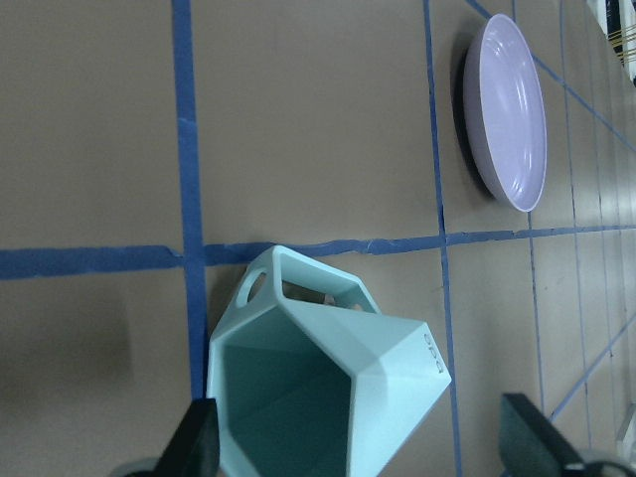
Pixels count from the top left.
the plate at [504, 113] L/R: Right
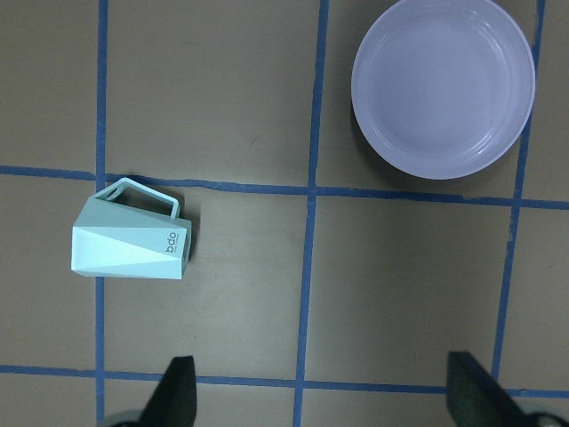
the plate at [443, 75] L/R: Right
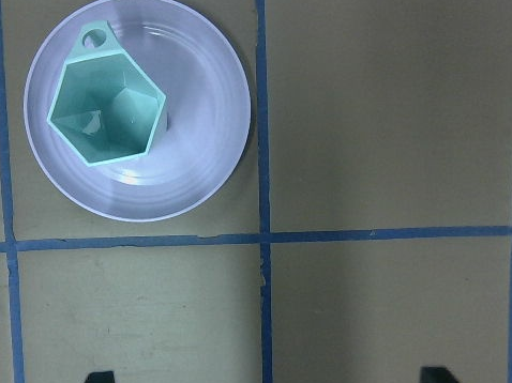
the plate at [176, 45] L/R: Left
